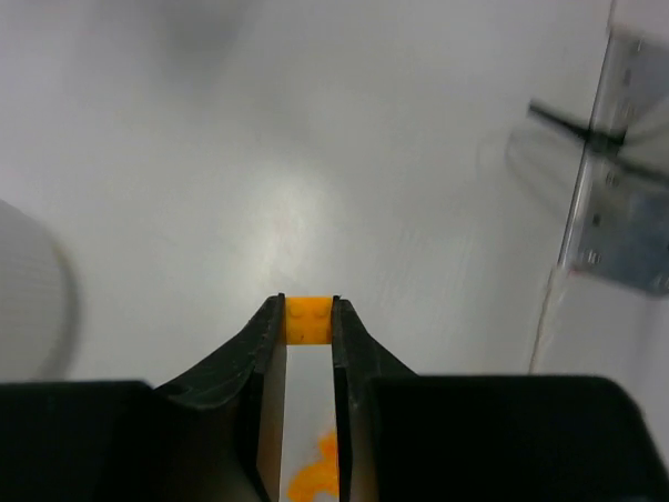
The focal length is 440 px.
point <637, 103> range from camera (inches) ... 12.8
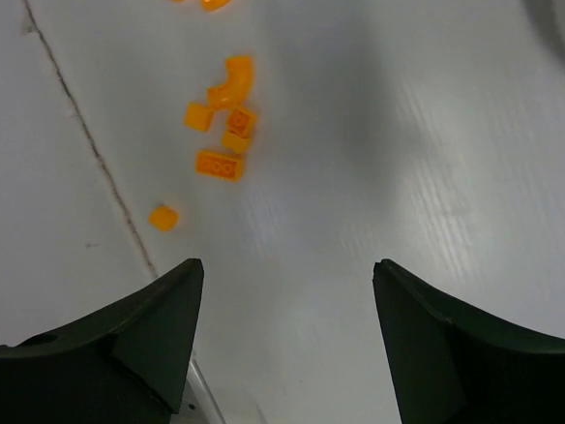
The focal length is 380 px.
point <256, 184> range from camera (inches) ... 10.7
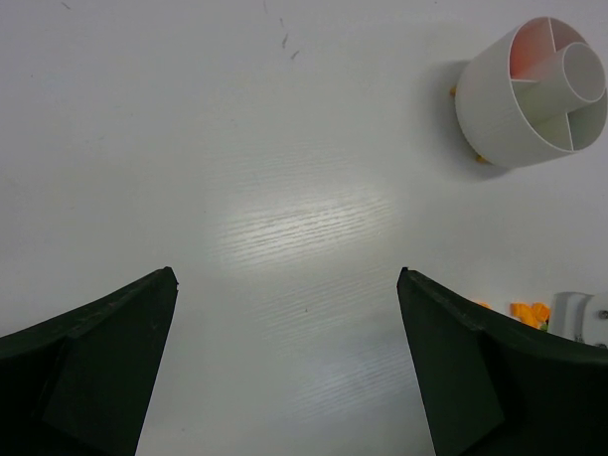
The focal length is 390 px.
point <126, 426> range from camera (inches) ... 4.3
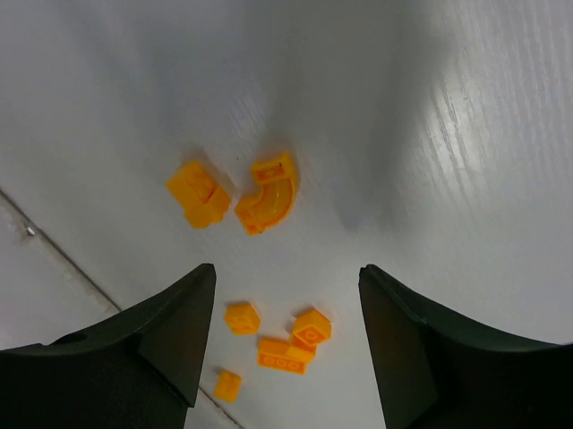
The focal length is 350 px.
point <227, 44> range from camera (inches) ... 5.0
